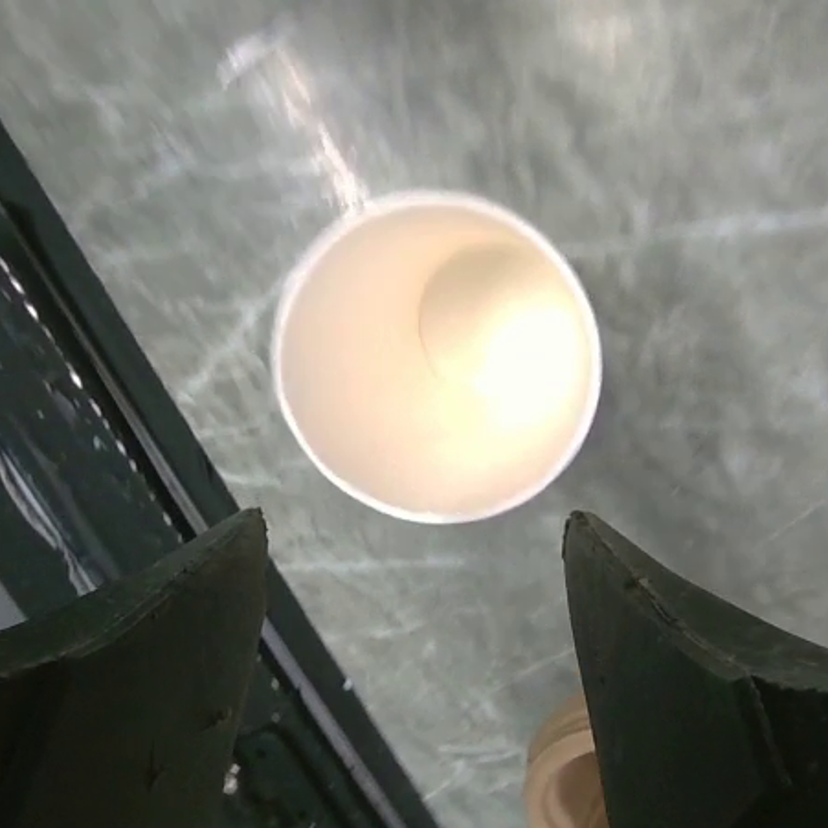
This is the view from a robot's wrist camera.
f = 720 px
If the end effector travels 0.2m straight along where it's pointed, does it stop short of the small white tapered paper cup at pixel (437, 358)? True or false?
False.
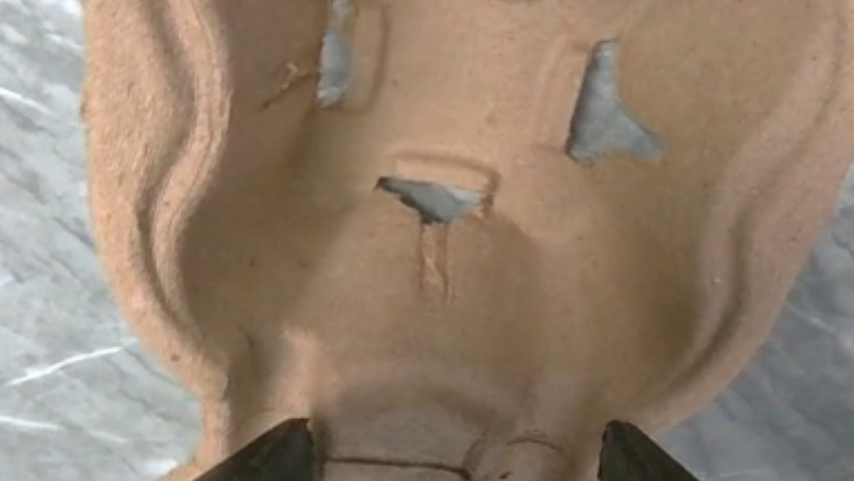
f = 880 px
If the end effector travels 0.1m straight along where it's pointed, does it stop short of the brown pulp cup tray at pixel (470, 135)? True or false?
False.
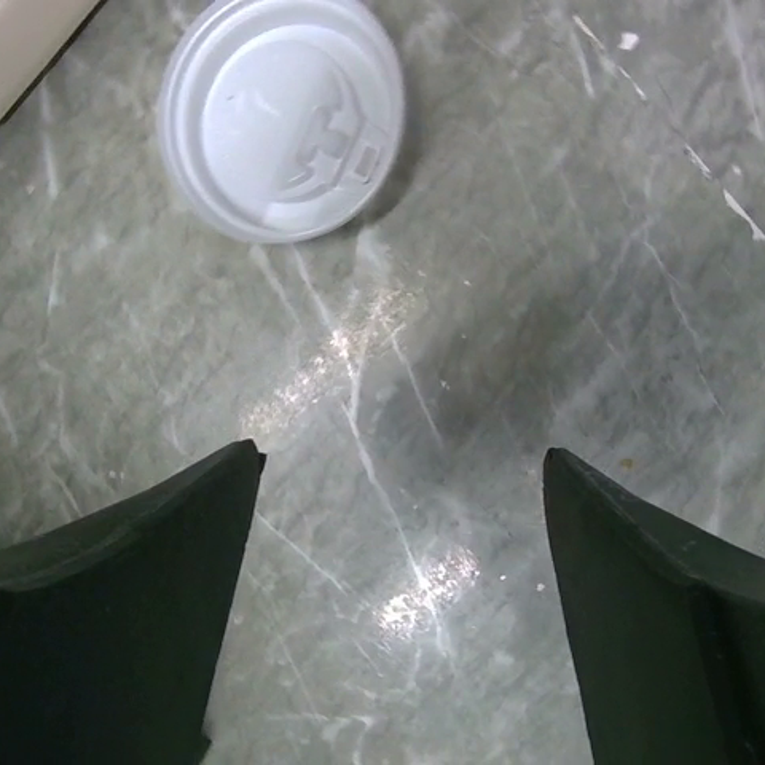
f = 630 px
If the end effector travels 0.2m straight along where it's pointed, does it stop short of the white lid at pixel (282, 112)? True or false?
False.
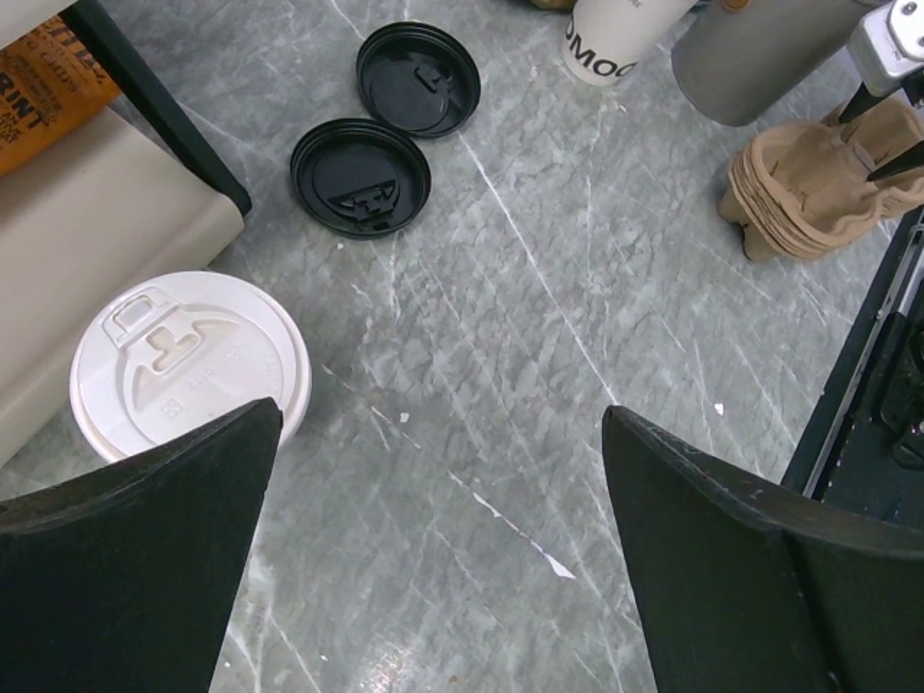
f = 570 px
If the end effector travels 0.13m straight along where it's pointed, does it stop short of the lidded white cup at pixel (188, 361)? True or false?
False.
